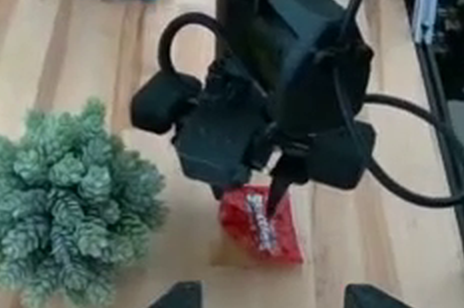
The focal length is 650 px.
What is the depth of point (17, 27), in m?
0.684
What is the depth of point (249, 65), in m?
0.433
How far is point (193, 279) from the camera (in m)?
0.535
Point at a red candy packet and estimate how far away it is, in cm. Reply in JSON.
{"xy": [263, 235], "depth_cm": 55.0}
